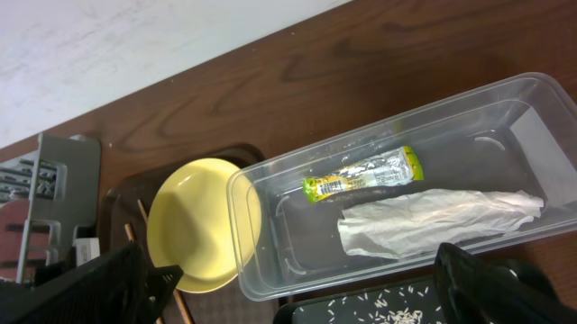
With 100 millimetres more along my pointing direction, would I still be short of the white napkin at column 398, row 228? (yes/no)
yes
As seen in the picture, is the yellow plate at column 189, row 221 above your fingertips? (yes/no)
yes
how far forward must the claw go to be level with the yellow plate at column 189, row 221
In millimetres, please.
289 millimetres
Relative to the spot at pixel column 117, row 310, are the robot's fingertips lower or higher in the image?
higher
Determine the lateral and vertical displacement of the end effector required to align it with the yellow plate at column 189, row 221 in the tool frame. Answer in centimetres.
left 14.7 centimetres / down 19.5 centimetres
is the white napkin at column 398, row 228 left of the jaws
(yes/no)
no
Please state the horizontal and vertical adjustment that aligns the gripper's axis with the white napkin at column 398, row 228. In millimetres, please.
right 121 millimetres / down 129 millimetres
